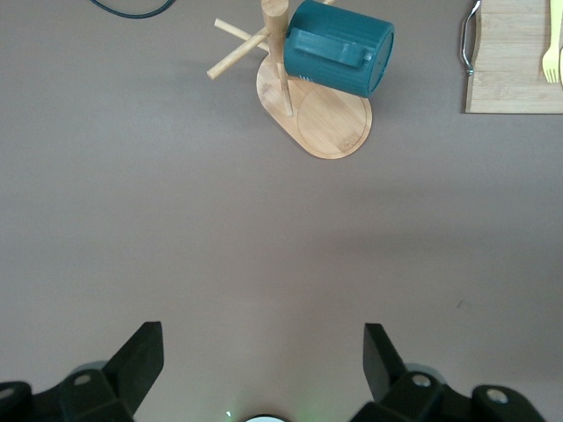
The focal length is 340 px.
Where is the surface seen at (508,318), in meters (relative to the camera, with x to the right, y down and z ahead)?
(0.441, 0.204, 0.664)

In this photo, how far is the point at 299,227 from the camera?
0.630m

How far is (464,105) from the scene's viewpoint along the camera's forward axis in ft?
1.934

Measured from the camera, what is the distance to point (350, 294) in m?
0.655

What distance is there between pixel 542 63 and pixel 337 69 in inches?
17.29

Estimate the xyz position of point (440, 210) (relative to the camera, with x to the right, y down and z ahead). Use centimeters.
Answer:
(28.6, -0.8, 62.4)

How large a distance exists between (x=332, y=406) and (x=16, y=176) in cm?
75.4

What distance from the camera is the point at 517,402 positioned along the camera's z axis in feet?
0.308

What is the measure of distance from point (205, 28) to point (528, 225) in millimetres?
677

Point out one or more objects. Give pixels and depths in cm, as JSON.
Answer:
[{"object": "rack", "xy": [330, 124], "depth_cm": 58.6}, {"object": "cup", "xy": [339, 49], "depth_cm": 33.4}]

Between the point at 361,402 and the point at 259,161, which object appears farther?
the point at 361,402

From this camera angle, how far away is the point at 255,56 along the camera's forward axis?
1.889ft

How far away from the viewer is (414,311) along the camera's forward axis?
66.2 cm

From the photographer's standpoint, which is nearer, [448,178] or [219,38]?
[219,38]

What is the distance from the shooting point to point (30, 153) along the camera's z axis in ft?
1.985

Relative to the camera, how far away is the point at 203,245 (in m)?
0.637

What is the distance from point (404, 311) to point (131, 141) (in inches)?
23.59

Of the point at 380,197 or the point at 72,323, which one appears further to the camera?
the point at 72,323
